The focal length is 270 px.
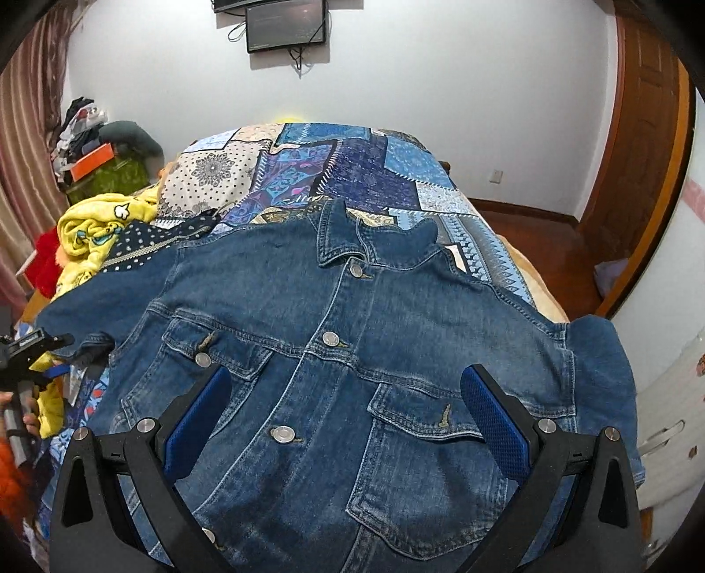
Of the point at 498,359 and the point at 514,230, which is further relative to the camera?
the point at 514,230

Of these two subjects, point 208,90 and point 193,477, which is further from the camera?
point 208,90

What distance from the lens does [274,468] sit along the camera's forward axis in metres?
0.150

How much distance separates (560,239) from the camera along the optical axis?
54.17 inches

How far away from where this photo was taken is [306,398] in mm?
206

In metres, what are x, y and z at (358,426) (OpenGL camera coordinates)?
(0.011, -0.103, -0.191)

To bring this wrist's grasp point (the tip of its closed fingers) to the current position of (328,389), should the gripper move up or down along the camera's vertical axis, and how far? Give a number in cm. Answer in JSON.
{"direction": "down", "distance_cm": 4.3}

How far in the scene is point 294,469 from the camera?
152mm

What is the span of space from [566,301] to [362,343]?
1.298 metres

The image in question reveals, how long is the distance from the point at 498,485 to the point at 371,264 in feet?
0.890

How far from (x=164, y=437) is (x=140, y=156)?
6.119 ft

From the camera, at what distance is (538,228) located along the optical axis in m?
1.452

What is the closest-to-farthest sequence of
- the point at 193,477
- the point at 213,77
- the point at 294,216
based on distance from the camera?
the point at 193,477, the point at 294,216, the point at 213,77

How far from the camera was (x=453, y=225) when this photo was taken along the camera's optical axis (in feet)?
1.478

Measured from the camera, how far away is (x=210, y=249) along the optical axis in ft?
1.111

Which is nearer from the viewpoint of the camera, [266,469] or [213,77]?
[266,469]

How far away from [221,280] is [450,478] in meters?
0.310

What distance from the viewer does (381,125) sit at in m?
1.251

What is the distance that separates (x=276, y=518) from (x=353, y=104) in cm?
152.8

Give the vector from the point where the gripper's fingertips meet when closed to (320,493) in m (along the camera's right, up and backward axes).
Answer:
(-0.016, -0.093, -0.010)

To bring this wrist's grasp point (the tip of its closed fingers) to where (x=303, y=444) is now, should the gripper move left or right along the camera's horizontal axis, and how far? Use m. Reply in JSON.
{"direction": "left", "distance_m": 0.030}

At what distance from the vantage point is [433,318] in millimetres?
276

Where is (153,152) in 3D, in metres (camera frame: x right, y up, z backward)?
(-1.171, 0.859, -1.209)

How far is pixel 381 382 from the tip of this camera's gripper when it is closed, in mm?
108

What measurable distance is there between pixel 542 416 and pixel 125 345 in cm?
44.9

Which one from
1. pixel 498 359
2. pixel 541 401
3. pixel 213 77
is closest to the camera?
pixel 541 401

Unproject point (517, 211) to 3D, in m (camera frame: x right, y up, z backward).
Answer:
(1.199, 0.555, -1.546)
